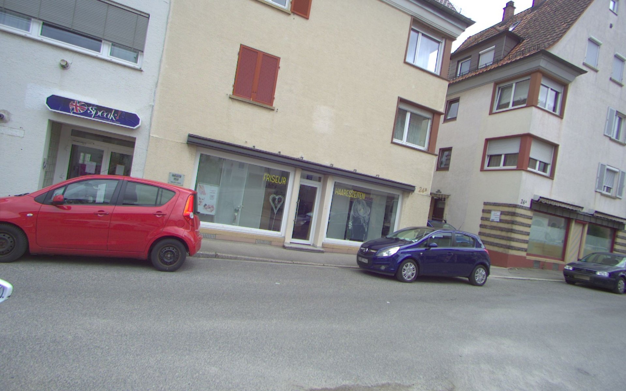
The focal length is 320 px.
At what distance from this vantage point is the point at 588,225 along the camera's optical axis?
1701 centimetres

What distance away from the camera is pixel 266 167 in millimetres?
10259

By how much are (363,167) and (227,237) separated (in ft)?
17.1

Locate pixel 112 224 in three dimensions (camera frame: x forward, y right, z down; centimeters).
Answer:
(542, -340, 34)

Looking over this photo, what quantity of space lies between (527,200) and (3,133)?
742 inches

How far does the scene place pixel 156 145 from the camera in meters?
8.85

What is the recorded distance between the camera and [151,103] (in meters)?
8.75

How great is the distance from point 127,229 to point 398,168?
9.31 m

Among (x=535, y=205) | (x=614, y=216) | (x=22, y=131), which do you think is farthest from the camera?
(x=614, y=216)

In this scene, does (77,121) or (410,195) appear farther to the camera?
(410,195)

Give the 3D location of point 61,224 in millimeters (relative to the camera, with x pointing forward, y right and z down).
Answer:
(5150, -4052, 317)

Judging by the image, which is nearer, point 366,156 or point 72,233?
point 72,233

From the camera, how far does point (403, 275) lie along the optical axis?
26.1 feet

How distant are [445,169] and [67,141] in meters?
18.0

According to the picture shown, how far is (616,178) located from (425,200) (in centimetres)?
1362

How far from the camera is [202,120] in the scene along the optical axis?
9294mm

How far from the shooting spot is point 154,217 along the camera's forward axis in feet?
18.7

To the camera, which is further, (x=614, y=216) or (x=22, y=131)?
(x=614, y=216)

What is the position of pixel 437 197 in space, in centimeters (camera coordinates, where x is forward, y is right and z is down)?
(1925, 737, -36)

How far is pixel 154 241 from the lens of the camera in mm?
5665

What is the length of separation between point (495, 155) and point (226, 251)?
14661 mm

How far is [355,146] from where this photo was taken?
37.1ft

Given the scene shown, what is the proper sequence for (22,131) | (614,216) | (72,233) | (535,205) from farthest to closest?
(614,216)
(535,205)
(22,131)
(72,233)
